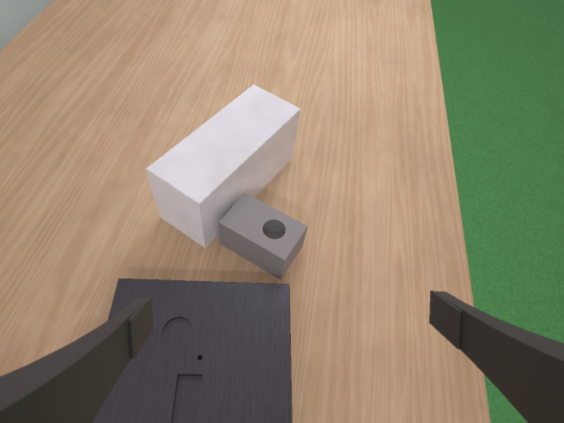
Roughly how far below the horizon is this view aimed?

54°.

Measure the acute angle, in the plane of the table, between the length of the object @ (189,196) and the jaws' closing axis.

53°.

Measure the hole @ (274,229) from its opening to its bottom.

14 millimeters.

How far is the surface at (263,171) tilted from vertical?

0°.

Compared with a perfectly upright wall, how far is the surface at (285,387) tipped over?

90°.

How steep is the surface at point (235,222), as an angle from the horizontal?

0°.

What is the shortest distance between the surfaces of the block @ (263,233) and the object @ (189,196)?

5 millimeters.

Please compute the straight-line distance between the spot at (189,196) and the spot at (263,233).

86 millimeters.

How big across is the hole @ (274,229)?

23 millimeters.

